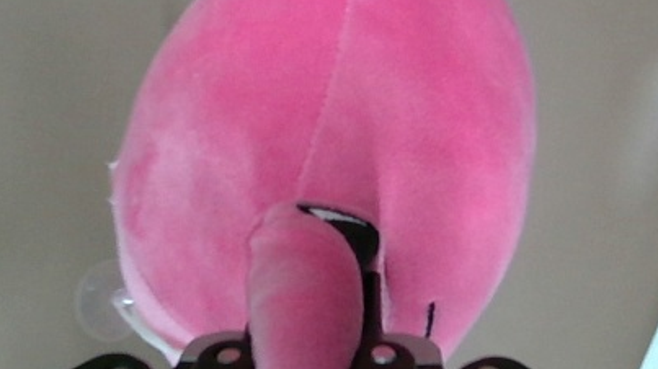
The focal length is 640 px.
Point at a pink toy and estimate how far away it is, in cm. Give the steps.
Position in the image: (346, 71)
Edge pixels: (171, 33), (475, 318)
Size in the image = √((475 - 171)² + (318 - 33)²) = 417 px
Physical size ≈ 12.8 cm
Depth = focal length × physical size / size in the image = 640 × 12.8 / 417 = 19.6 cm
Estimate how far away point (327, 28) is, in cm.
18.9
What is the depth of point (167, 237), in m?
0.179
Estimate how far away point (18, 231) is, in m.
0.653
